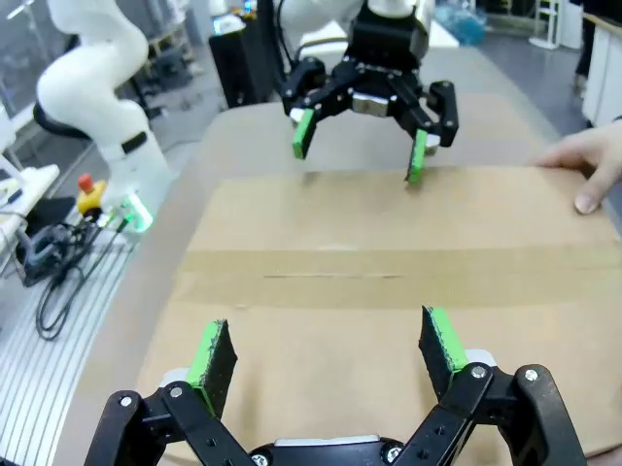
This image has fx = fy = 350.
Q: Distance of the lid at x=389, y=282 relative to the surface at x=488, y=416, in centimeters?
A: About 13.4 cm.
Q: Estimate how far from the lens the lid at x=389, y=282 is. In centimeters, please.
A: Roughly 21.9 cm.
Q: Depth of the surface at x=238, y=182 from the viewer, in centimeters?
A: Close to 32.2 cm.
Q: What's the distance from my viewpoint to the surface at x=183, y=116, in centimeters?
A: Close to 272.3 cm.
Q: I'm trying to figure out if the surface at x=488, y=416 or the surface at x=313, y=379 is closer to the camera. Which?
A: Going with the surface at x=488, y=416.
